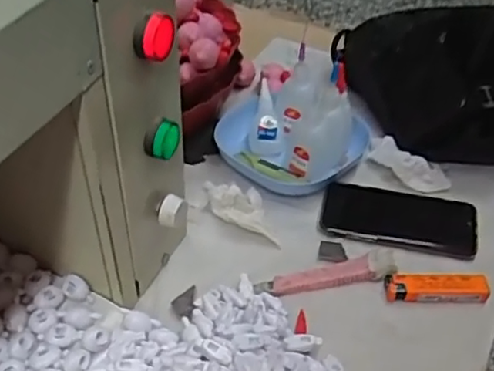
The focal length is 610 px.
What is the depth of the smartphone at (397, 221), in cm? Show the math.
Edge pixels: (321, 205), (476, 233)
True size across the view ≈ 14.7 cm
Apparent size = √((476 - 321)² + (233 - 205)²) = 158 px
Distance from the camera = focal length · true size / apparent size = 610 · 14.7 / 158 = 56.8 cm
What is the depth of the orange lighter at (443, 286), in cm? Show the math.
Edge pixels: (384, 288), (489, 288)
True size across the view ≈ 8.8 cm
Apparent size = 489 - 384 = 105 px
Distance from the camera = focal length · true size / apparent size = 610 · 8.8 / 105 = 51.1 cm
